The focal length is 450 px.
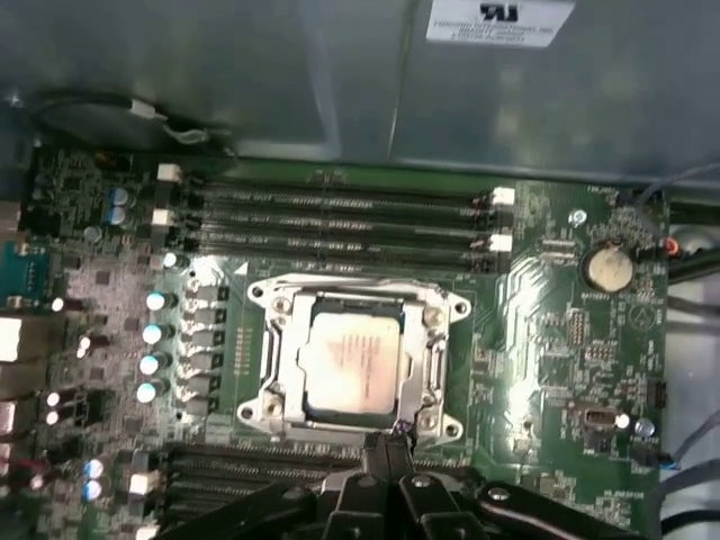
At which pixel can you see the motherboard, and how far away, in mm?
(551,336), 207 mm

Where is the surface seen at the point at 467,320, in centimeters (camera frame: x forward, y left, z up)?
(20.8, -5.1, -2.0)

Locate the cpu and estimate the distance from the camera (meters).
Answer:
(352, 360), 0.200 meters

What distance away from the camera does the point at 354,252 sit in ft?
0.684

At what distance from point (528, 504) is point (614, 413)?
11.5 cm

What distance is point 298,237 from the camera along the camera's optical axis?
21.0cm

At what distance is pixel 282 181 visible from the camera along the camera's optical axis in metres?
0.212

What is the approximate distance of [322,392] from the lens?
0.200 m

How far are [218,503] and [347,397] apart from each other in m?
0.077

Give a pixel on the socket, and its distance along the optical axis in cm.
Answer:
(440, 309), 20.3 cm

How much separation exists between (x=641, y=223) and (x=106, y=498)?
283mm

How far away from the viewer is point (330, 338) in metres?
0.201

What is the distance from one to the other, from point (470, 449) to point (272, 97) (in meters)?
0.171

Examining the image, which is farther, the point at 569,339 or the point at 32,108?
the point at 569,339

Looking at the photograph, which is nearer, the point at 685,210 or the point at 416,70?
the point at 416,70

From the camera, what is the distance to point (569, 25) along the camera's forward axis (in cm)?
10.2

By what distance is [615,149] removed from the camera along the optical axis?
0.174 m

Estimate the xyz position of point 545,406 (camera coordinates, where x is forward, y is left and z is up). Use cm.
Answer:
(20.5, -8.6, -6.0)

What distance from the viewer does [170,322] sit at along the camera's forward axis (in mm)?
210

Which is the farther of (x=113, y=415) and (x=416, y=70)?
(x=113, y=415)
